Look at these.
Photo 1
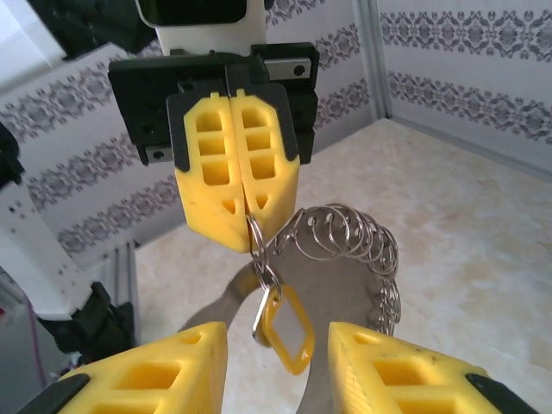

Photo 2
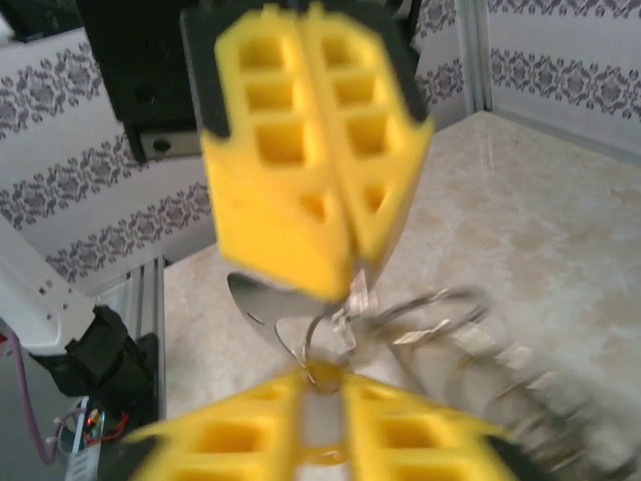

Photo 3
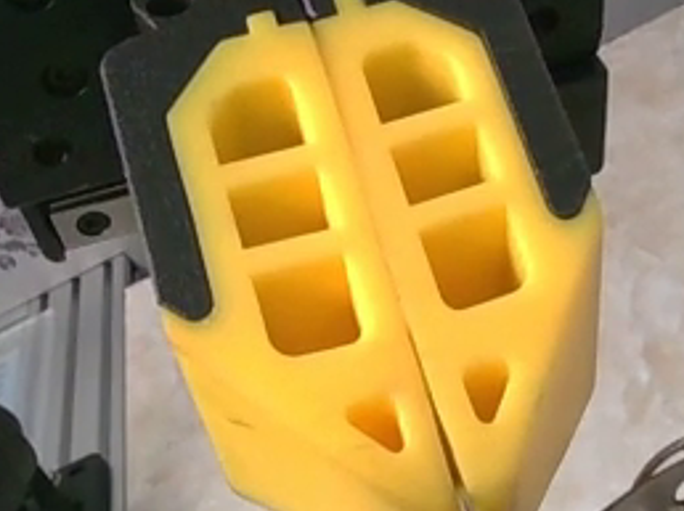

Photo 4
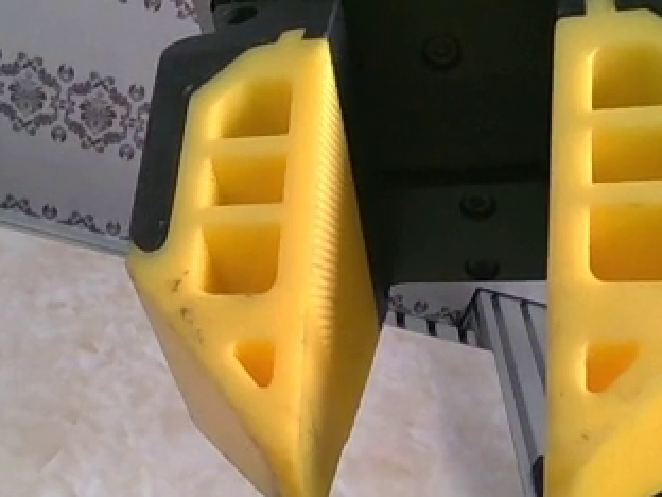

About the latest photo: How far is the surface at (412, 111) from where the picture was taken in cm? 14.9cm
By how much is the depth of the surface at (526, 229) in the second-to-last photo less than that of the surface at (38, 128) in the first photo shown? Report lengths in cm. 53.6cm
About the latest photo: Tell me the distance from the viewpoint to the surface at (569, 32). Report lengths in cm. 11.2cm
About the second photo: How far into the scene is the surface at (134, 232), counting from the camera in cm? 73.9cm
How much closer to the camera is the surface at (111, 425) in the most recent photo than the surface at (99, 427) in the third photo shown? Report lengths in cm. 16.5cm
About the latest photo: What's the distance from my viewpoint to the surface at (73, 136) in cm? 72.3cm
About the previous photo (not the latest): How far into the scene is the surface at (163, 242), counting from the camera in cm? 11.6cm
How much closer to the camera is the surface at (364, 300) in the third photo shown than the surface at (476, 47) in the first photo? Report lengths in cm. 47.5cm
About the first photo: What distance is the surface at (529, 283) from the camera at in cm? 42.9cm
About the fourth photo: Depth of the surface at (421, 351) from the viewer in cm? 69.1cm
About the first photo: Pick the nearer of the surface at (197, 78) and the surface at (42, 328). the surface at (197, 78)
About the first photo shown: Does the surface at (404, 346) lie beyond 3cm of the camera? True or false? true
